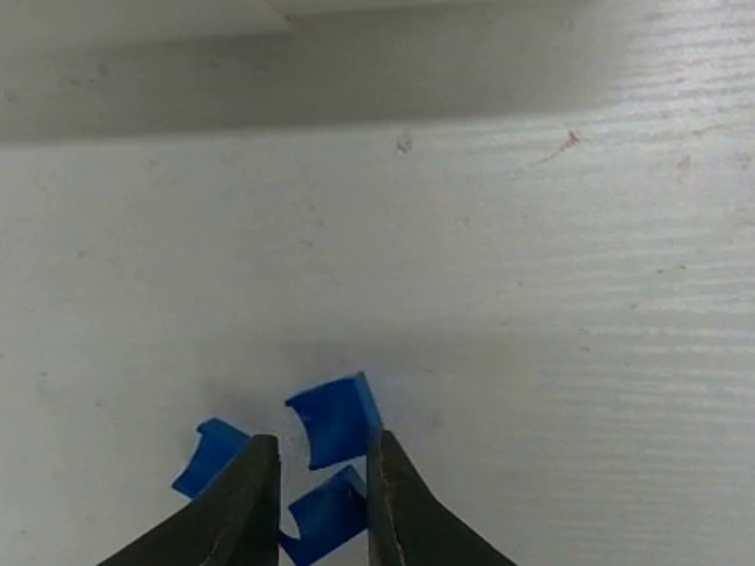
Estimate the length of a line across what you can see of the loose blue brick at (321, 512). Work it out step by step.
Real size ~ 1.3 cm
Endpoints: (308, 492), (343, 543)
Size in the image = sqrt((343 - 308)**2 + (543 - 492)**2) = 62 px
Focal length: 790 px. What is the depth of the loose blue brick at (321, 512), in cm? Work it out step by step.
Depth = focal length * real size / size in the image = 790 * 1.3 / 62 = 16.6 cm
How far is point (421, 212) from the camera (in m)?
0.159
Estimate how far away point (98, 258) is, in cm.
17.6
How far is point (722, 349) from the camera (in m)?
0.150
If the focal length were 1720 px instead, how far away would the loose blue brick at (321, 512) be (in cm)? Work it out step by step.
Depth = focal length * real size / size in the image = 1720 * 1.3 / 62 = 36.1 cm
